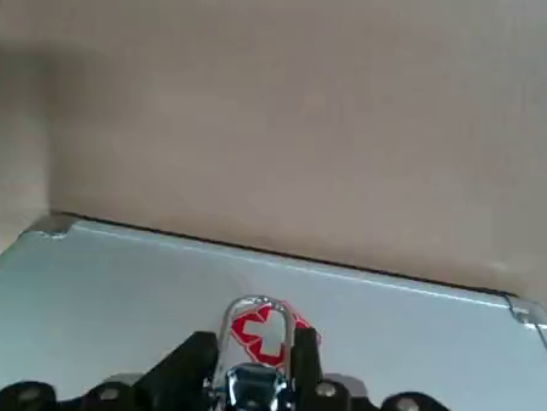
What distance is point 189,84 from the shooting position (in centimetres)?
19.2

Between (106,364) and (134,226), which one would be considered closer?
(106,364)

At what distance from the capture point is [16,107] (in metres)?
0.209

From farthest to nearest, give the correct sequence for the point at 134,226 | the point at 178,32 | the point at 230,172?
the point at 134,226 > the point at 230,172 > the point at 178,32

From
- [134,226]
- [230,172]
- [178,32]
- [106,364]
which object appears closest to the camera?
[106,364]

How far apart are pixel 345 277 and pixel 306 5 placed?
0.115 m

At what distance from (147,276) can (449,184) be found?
132 mm

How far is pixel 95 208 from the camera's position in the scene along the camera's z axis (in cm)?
23.1

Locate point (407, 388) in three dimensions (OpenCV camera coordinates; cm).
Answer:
(4.7, 6.4, 16.5)

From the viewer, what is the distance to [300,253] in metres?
0.226

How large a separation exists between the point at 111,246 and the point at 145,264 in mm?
21

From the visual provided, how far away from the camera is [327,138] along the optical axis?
0.194 m

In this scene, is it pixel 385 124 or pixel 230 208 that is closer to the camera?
pixel 385 124

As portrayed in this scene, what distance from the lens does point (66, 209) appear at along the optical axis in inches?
9.20

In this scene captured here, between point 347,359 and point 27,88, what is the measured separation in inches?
6.86

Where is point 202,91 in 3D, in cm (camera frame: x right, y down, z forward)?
(-2.9, -4.7, 19.3)

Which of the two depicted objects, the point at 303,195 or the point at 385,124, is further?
the point at 303,195

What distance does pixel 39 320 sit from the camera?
172 mm

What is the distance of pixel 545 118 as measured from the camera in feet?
0.581

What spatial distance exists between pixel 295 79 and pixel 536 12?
0.087 metres

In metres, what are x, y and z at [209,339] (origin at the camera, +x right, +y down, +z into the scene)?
(-0.020, 0.042, 0.149)

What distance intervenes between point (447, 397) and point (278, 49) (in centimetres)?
14.0

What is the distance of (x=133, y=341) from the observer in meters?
0.169
